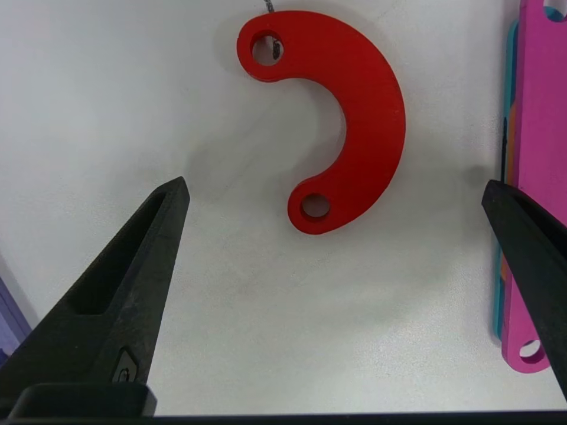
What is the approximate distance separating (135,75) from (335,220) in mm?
79

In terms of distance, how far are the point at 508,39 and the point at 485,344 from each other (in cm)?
10.9

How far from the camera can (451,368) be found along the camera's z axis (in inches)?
5.65

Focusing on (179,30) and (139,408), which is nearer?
(139,408)

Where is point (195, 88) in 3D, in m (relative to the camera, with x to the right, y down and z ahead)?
(-0.028, -0.039, 0.123)

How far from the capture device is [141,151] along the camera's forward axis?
0.13 meters

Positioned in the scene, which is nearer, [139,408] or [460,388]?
[139,408]

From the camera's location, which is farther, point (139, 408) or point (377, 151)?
point (377, 151)

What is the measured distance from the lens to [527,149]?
0.11 metres

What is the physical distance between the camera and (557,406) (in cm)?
14.6

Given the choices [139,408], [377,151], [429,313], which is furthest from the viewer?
[429,313]

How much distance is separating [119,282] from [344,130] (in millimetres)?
80

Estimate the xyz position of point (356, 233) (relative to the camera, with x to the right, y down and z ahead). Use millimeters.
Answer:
(26, 7, 132)

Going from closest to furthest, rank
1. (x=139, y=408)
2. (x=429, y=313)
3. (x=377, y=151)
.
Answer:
(x=139, y=408) → (x=377, y=151) → (x=429, y=313)

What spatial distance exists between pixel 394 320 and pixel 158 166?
0.10 meters

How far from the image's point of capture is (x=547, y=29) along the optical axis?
103mm

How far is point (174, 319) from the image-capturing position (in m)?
0.14

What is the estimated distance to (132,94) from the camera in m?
0.12

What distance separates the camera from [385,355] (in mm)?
143

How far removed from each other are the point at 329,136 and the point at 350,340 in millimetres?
76

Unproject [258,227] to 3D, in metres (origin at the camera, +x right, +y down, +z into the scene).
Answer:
(-0.008, 0.005, 0.133)

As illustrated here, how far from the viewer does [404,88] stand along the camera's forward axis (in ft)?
0.40

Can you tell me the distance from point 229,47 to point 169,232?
2.38 inches
